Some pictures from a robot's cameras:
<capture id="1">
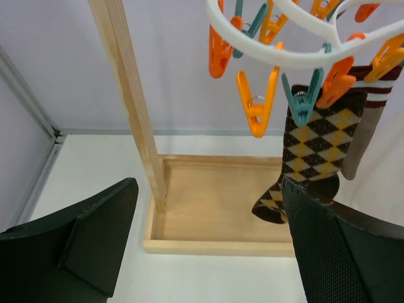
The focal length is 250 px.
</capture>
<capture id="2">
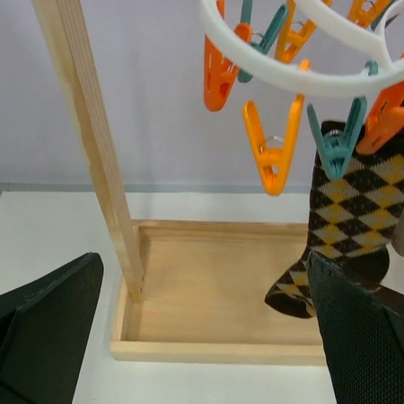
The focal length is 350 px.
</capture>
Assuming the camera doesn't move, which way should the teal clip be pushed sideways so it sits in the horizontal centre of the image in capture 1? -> Left
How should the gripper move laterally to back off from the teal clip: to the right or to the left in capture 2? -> Left
